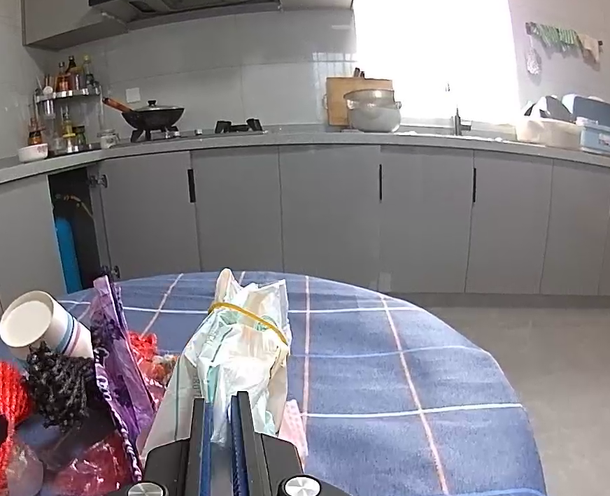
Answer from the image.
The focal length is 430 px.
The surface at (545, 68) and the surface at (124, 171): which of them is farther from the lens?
surface at (545, 68)
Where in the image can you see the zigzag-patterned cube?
not found
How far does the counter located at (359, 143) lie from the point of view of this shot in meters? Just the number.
1.79
